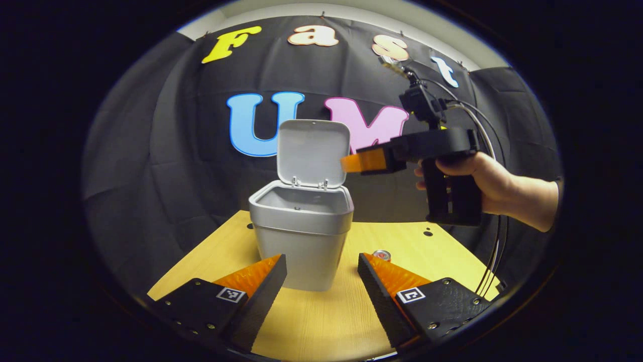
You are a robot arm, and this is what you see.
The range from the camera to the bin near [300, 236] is 27.7 cm.
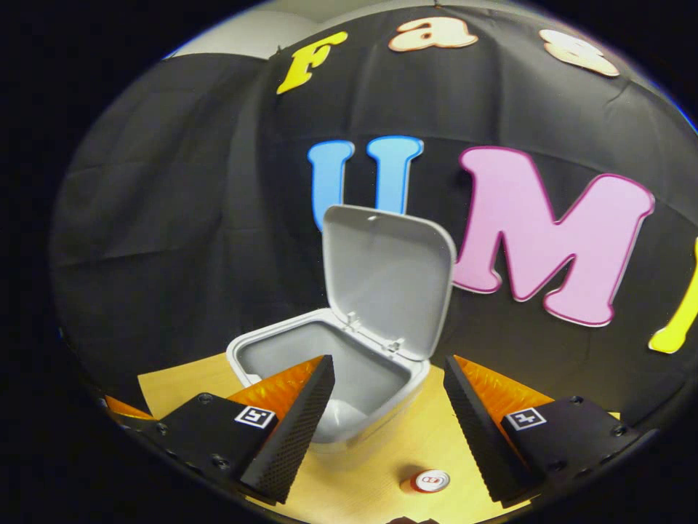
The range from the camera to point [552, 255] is 25.5 cm.
